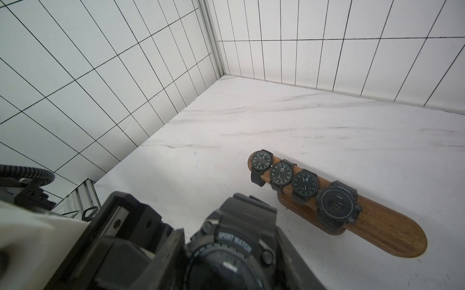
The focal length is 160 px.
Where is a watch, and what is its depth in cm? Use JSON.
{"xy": [338, 210], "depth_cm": 23.4}
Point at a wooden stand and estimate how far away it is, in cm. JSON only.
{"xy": [390, 230], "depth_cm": 21.1}
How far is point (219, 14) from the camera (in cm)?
65.3
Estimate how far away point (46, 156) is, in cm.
48.3
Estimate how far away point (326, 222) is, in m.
0.240
